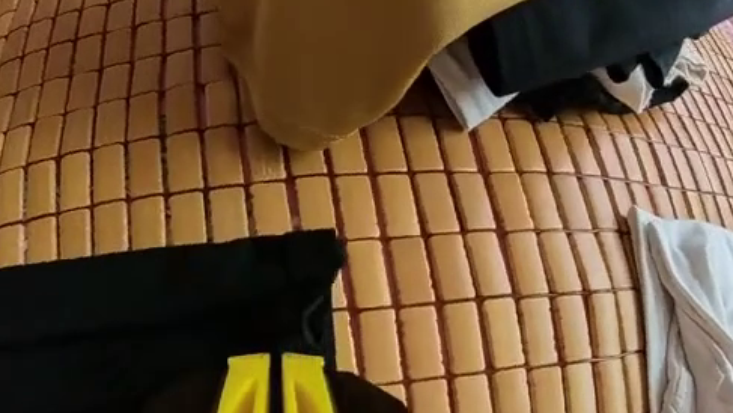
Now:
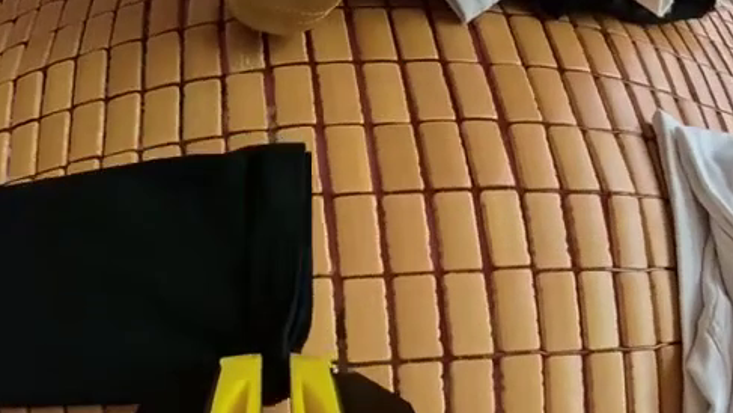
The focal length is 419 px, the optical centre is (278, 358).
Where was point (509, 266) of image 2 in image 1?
[507, 366]
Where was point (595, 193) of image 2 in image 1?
[578, 293]
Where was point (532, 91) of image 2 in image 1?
[524, 197]
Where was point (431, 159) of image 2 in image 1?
[440, 270]
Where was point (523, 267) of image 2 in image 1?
[518, 366]
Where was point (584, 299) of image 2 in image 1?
[569, 388]
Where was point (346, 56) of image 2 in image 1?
[362, 168]
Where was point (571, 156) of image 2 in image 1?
[557, 259]
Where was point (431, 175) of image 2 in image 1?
[440, 287]
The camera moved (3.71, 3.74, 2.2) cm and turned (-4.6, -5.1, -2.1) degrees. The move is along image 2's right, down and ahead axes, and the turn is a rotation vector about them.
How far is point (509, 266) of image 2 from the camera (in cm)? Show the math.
Match in image 1: (507, 366)
Lens distortion: too large to triangulate
Depth by eye ≈ 18.5 cm
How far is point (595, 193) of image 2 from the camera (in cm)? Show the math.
Match in image 1: (578, 293)
Lens distortion: too large to triangulate
Depth by eye ≈ 17.8 cm
